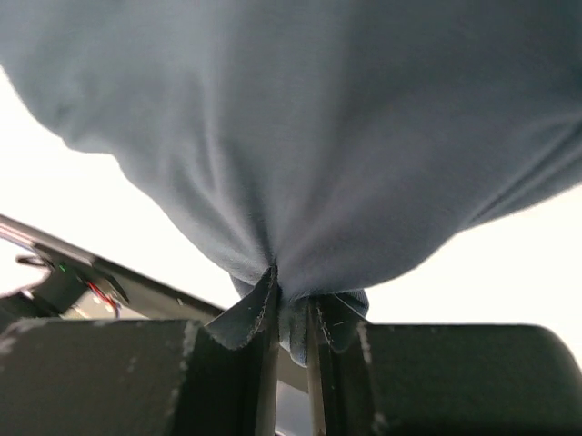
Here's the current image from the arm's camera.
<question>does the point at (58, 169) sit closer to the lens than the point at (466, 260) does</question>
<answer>no</answer>
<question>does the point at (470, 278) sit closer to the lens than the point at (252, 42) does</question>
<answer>no</answer>
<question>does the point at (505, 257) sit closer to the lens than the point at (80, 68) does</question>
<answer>yes</answer>
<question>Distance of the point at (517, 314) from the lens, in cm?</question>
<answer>20.8</answer>
